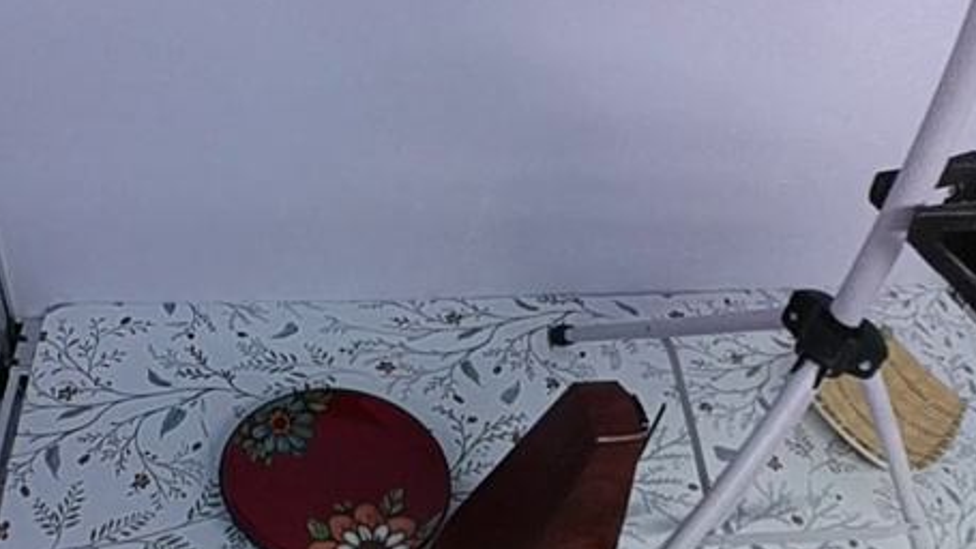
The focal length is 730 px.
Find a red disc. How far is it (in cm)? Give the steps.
Location: (335, 481)
Edge pixels: (222, 480), (449, 480)
Size in the image = 449 - 222 = 227 px
True size ~ 15.6 cm
Distance = focal length * true size / size in the image = 730 * 15.6 / 227 = 50.2 cm
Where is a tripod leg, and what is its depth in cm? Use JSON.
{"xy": [878, 399], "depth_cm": 34.0}
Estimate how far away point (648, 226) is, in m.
0.676
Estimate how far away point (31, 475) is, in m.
0.459
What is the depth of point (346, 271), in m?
0.644
